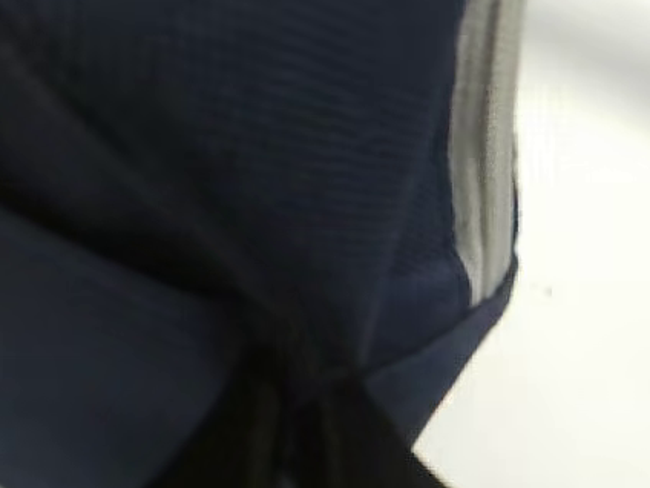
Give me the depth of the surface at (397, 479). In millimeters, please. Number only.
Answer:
82
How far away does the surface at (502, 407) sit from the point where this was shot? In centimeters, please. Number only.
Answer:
28.6
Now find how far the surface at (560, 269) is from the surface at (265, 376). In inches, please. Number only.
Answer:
9.6
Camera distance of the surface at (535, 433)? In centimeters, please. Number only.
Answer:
28.3
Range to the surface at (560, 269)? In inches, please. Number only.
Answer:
12.8
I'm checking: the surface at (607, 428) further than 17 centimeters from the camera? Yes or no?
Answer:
Yes
